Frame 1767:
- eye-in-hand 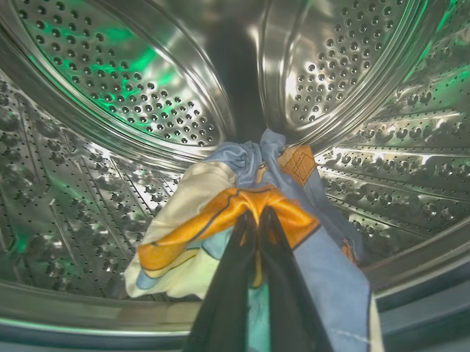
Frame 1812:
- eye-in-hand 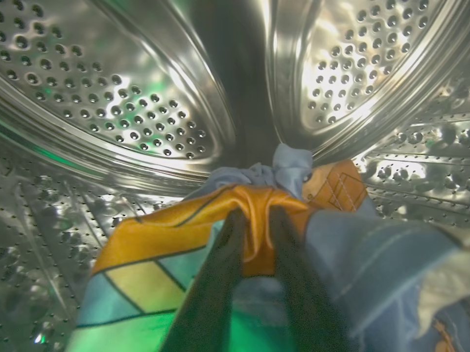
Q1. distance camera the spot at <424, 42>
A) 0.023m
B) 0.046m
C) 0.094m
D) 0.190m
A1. D

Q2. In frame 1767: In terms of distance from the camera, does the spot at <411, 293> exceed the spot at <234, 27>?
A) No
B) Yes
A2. A

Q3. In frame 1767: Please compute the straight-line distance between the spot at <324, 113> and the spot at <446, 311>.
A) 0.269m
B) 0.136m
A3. A

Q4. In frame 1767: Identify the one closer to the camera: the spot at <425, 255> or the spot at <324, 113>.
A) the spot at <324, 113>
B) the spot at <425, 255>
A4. B

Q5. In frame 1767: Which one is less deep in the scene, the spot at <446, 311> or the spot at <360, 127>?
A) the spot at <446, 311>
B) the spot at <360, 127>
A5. A

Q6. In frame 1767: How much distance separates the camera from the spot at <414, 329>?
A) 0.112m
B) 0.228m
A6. A

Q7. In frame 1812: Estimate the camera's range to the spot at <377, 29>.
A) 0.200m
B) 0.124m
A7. A

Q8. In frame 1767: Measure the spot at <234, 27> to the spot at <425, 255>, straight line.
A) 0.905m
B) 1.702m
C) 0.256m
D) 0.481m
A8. C

